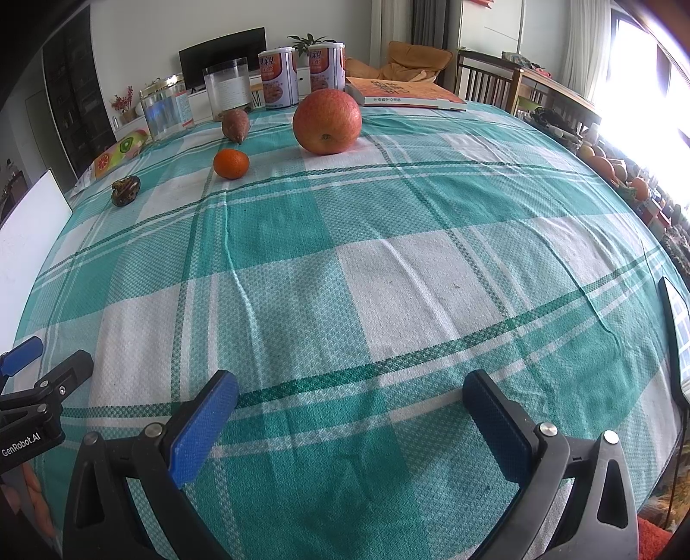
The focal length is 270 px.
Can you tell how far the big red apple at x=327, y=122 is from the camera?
19.8 centimeters
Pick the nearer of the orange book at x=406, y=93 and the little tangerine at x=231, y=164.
the little tangerine
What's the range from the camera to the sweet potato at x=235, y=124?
26.1 centimeters
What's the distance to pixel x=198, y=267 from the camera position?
15.0 centimeters
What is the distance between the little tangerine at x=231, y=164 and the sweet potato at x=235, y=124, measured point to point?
12.3 centimeters
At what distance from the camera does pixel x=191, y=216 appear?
18.2 centimeters
